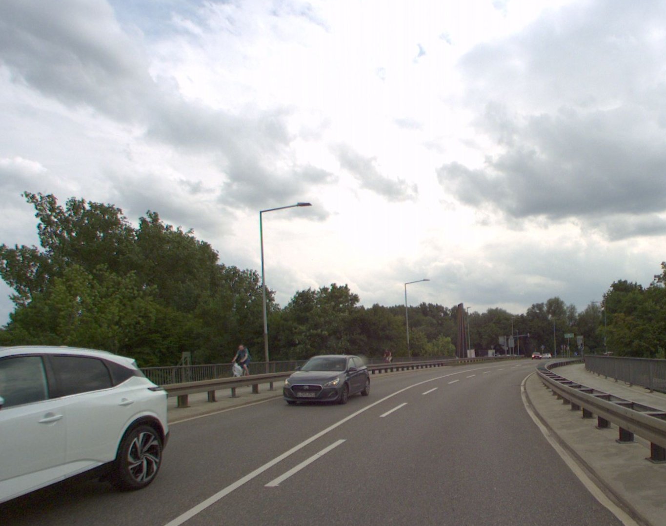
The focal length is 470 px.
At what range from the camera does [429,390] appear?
17.2 metres

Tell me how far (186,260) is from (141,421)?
78.1 m

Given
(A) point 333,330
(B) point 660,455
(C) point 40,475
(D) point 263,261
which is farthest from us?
(A) point 333,330

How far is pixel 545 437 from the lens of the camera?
24.0 ft

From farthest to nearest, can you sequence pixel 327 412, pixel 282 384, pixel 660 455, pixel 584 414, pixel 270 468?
pixel 282 384 → pixel 327 412 → pixel 584 414 → pixel 270 468 → pixel 660 455

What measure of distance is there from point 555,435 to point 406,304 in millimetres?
40332

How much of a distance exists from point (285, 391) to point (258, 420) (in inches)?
276

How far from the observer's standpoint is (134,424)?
559cm

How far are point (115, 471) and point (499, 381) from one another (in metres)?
19.6

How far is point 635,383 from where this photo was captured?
13757mm

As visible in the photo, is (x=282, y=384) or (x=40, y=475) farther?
(x=282, y=384)

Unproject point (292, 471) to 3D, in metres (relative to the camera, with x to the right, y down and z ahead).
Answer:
(-0.53, 2.58, 5.86)

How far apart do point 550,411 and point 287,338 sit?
4059cm

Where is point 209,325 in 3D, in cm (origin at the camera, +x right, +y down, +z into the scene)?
(-1367, 734, 5819)

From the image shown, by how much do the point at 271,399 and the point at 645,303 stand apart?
2160 inches

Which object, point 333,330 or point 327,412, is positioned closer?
point 327,412

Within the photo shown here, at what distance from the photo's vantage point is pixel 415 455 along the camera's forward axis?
640 cm

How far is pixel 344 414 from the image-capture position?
11309 millimetres

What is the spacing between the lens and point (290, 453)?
7154 mm

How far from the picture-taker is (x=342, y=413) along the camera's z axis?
11.5 meters

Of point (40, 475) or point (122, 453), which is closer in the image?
point (40, 475)

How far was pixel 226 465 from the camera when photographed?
638cm

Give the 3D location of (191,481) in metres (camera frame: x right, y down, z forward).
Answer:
(-1.65, 2.55, 5.71)
